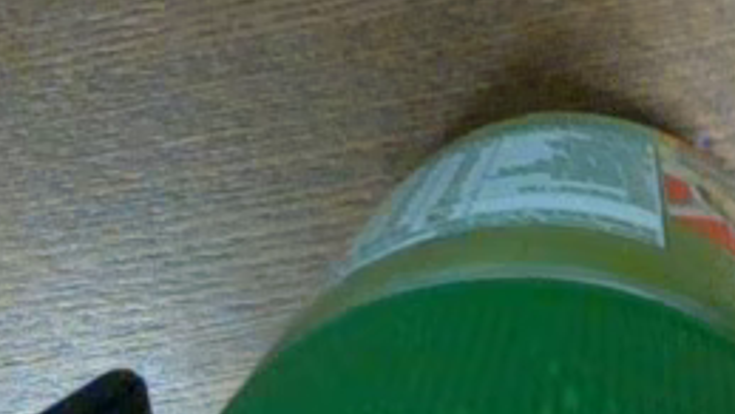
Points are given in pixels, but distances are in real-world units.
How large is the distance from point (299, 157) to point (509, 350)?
3.21 inches

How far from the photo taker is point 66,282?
0.552 feet

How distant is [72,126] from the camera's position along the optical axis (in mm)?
158

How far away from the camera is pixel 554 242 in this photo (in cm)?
8.6

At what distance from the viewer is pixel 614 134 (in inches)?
4.63

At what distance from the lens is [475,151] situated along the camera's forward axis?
11.8 centimetres

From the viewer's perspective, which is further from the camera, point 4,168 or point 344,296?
point 4,168

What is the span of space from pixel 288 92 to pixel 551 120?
0.043m

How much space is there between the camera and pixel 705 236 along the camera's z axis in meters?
0.096

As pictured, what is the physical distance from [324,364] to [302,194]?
0.243 feet

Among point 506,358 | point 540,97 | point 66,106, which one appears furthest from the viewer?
point 66,106

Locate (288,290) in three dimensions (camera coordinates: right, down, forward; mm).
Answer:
(-12, 13, 157)

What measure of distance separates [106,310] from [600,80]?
0.092 metres

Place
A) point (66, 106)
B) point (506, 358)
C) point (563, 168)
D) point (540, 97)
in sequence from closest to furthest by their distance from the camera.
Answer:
point (506, 358) → point (563, 168) → point (540, 97) → point (66, 106)

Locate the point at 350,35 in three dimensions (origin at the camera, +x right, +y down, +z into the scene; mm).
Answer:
(-2, -26, 140)

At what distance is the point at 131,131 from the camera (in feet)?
0.509

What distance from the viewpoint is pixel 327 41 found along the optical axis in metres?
0.141

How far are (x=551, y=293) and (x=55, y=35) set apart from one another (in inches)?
4.13

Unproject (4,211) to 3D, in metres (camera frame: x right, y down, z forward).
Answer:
(-0.060, 0.000, 0.167)

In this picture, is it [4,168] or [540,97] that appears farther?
[4,168]

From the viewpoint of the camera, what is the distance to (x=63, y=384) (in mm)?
176

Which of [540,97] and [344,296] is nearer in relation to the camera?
[344,296]

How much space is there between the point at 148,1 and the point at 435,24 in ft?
0.148
